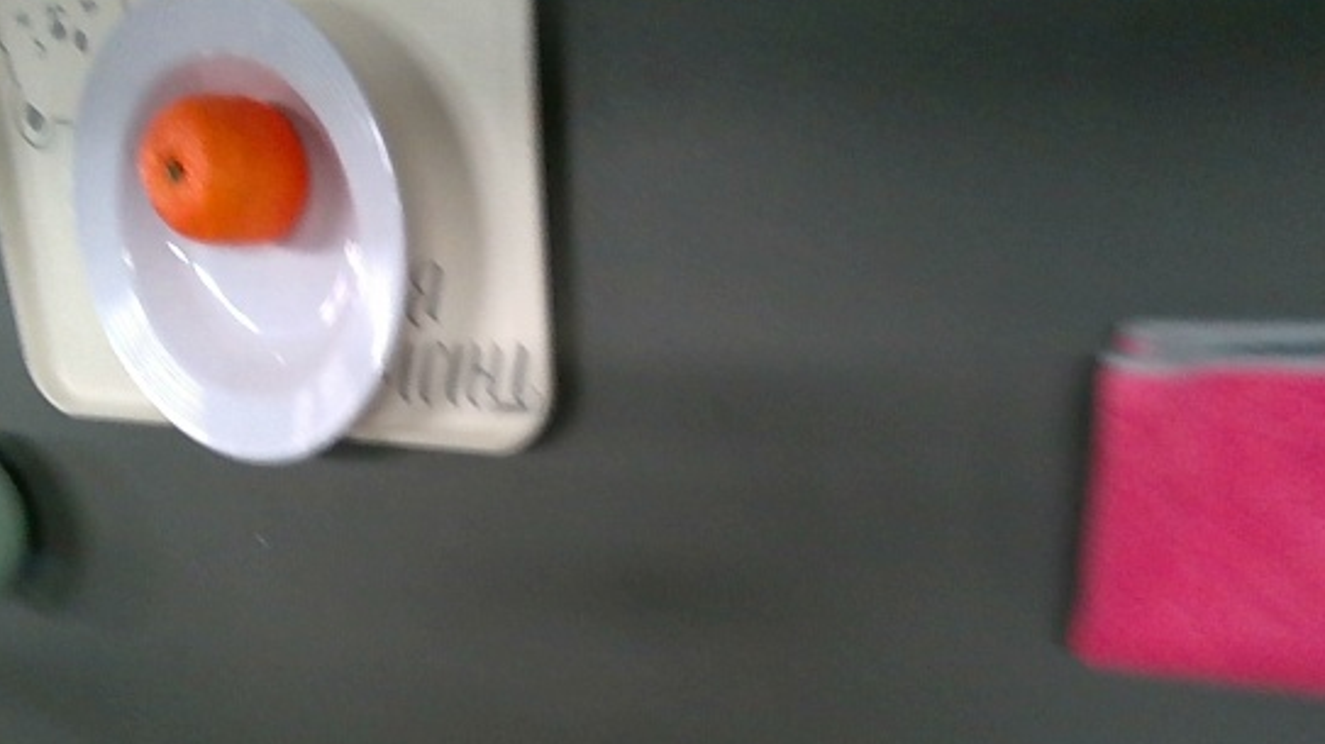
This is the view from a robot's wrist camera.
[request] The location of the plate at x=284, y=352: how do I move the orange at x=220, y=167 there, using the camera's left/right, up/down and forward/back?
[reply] right by 0.2 centimetres / down by 6.9 centimetres / forward by 7.7 centimetres
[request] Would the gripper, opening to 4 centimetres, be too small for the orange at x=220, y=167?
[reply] yes
